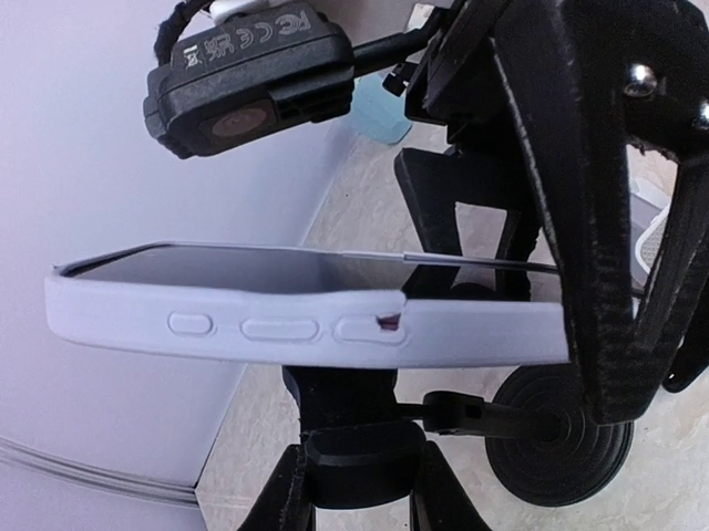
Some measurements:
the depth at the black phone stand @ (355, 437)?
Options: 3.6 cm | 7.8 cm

7.8 cm

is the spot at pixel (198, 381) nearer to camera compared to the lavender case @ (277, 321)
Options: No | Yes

No

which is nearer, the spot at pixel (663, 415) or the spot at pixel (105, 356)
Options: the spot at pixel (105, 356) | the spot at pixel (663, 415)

the spot at pixel (663, 415)

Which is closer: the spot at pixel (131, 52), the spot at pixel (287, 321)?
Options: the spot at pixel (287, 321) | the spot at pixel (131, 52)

the spot at pixel (287, 321)

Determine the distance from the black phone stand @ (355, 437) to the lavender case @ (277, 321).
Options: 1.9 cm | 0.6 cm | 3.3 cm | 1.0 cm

3.3 cm

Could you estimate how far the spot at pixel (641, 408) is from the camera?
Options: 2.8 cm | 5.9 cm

5.9 cm

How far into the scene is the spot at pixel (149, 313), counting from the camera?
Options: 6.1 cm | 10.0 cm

6.1 cm

